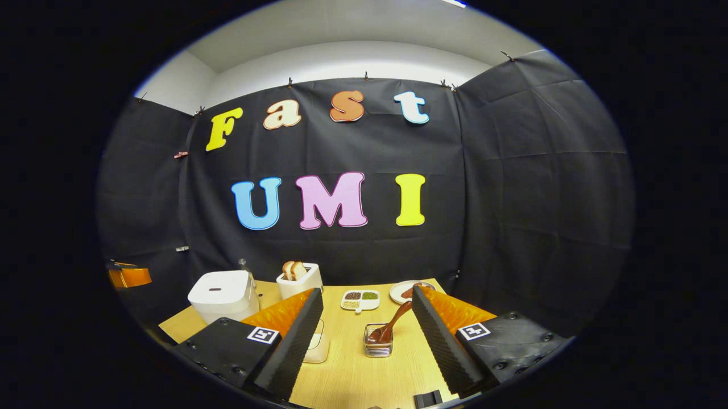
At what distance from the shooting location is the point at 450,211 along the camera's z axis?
1010 mm

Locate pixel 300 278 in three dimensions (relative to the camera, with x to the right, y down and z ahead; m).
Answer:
(-0.257, 0.308, 0.644)

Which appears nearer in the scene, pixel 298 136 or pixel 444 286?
pixel 298 136

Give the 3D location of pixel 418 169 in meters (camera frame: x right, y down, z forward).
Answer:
(0.306, -0.261, 0.990)

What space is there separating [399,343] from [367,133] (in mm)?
1103

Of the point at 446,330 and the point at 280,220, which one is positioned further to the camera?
the point at 280,220

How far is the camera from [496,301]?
0.66m

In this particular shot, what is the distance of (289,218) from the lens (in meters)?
0.90

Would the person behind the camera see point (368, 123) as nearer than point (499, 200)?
No

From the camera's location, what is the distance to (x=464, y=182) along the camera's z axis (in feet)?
3.34

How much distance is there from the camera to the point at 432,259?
1010 millimetres

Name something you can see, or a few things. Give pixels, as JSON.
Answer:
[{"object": "small wire chopstick holder", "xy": [377, 346]}]

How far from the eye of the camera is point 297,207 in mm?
901

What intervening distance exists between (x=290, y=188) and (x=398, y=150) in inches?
25.31

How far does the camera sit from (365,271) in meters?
0.96

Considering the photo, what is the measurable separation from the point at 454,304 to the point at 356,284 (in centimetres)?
95.5

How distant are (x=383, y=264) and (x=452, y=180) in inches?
27.56

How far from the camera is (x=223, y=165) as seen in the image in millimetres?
805
